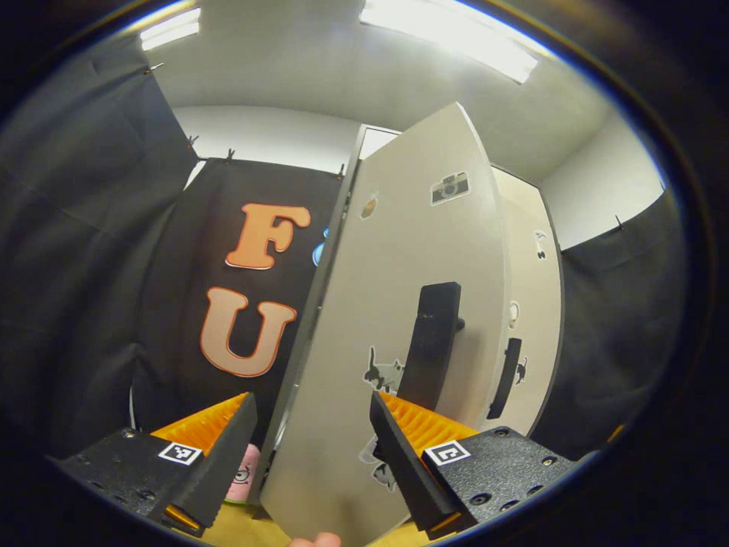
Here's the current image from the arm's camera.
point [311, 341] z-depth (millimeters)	314
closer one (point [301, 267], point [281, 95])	point [301, 267]
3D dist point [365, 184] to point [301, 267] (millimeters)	499
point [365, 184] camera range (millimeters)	382
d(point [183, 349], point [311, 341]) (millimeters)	634
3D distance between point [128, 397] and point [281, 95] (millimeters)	2089
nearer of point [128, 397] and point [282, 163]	point [128, 397]
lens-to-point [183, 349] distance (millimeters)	611
